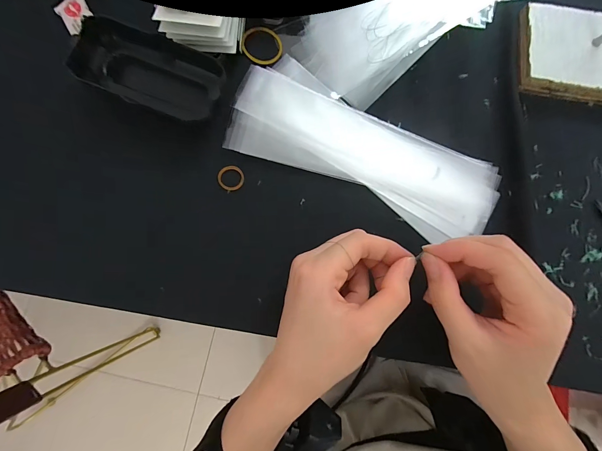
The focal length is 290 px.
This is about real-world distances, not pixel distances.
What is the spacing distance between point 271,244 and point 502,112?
0.249 m

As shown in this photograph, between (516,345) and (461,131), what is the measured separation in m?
0.166

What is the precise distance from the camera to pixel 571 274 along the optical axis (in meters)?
0.227

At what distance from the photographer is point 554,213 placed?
235mm

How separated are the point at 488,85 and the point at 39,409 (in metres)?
1.291

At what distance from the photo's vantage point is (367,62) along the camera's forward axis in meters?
0.241

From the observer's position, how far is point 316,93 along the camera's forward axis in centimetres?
23.7

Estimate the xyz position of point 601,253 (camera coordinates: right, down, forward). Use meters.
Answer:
(0.237, 0.022, 0.231)

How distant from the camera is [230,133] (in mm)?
231

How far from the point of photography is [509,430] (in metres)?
0.183

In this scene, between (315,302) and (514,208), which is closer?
(315,302)

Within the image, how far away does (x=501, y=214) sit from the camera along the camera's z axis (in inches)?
9.03

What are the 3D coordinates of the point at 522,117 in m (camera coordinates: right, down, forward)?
(0.179, -0.088, 0.236)

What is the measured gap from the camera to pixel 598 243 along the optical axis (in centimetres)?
23.2

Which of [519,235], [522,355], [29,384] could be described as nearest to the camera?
[522,355]

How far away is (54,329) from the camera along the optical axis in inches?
38.68

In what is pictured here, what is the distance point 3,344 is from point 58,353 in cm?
63.1

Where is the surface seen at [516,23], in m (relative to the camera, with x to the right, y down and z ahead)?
(0.180, -0.169, 0.245)

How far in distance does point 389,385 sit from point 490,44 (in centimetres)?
43.2

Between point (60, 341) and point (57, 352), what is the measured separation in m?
0.035

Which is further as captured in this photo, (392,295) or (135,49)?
(135,49)

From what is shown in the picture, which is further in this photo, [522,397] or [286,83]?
[286,83]

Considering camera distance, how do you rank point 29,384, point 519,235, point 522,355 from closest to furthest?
point 522,355 < point 519,235 < point 29,384
